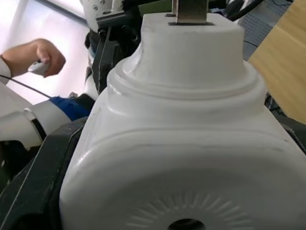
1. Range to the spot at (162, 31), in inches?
around 2.4 in
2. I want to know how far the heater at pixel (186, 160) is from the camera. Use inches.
around 2.2 in
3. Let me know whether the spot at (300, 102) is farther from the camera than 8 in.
yep
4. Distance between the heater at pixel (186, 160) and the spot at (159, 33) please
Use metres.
around 0.027 m
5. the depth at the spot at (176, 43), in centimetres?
around 6.0 cm
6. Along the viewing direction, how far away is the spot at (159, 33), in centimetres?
around 6.1 cm
